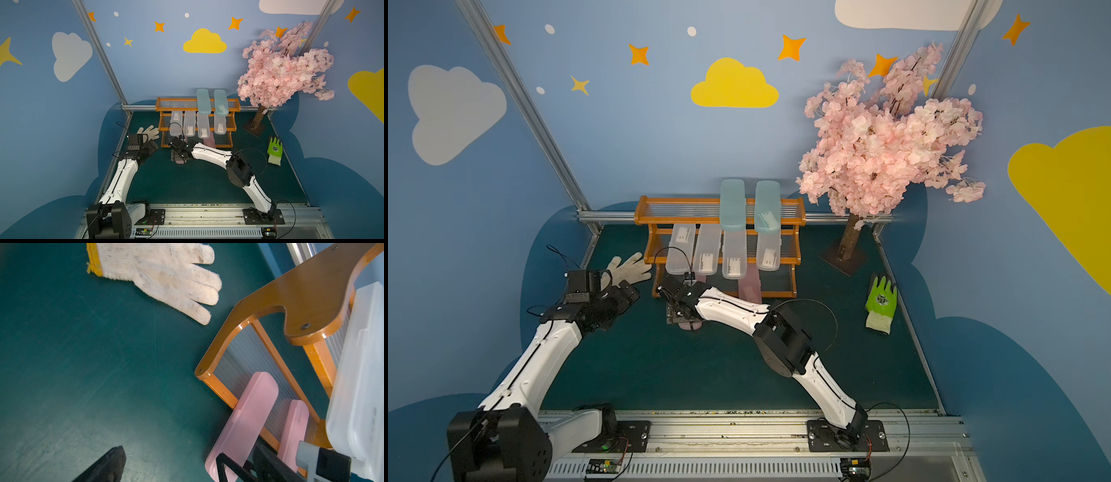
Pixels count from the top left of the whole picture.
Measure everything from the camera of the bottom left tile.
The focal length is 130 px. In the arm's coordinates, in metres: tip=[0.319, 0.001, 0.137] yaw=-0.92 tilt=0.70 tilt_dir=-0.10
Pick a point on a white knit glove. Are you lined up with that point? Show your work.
White knit glove: pixel (166, 277)
Going straight down, the gripper lands at: (149, 410)
Error right in the image ~ 0.022 m
Error up in the image ~ 0.188 m
Image right, in the arm's axes = (cos(yaw), sin(yaw)) = (cos(-0.92), sin(-0.92)) = (0.606, -0.796)
Image up, in the arm's axes = (-sin(yaw), cos(yaw)) = (0.796, 0.606)
Move = error right * image right + error up * image up = 0.022 * (0.606, -0.796) + 0.188 * (0.796, 0.606) = (0.163, 0.096) m
Goal = tip + move = (0.319, 0.001) + (0.163, 0.096) = (0.482, 0.097) m
Length of the move = sqrt(0.163**2 + 0.096**2) = 0.189 m
Lined up (within 0.02 m)? 0.189 >= 0.02, so no
